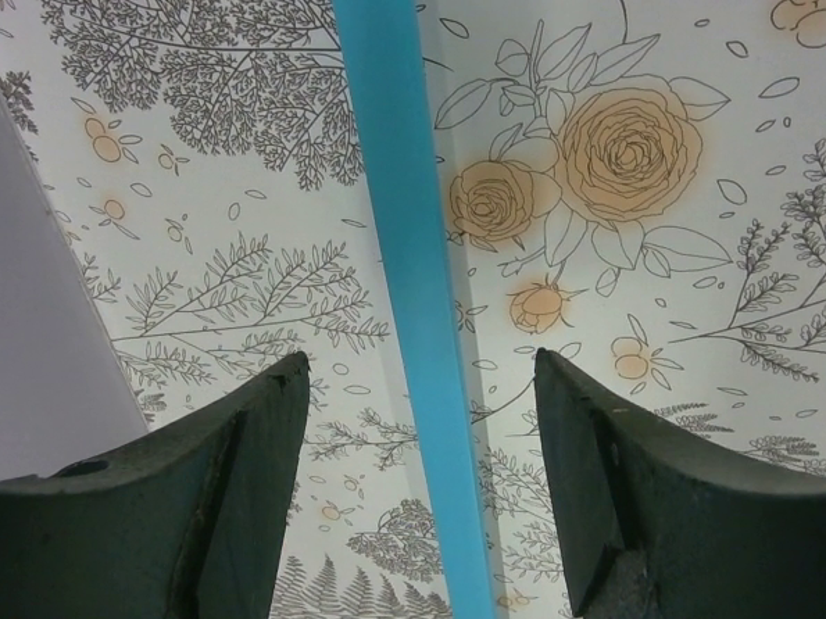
(1) How much further along its pointing direction must the tool tip go to reach the level of the blue bar? Write numbers in words.
Solution: Three inches.
(2) Tell me which way, left or right, the TCP should go for the blue bar.
Solution: Left.
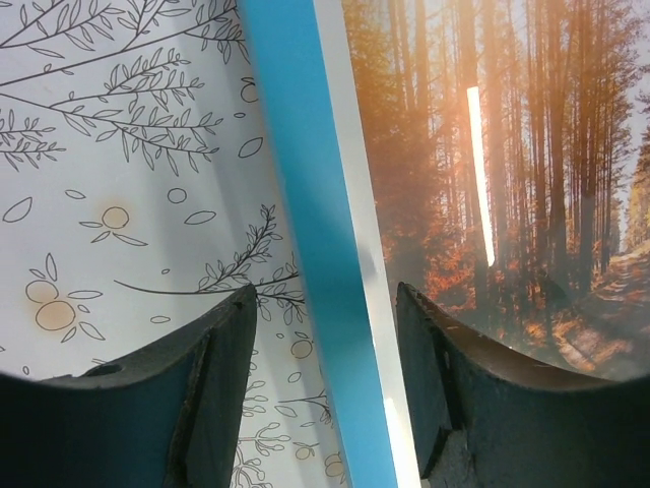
(3) Tell me which way, left or right, the TCP should go for the blue bar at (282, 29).
Solution: Left.
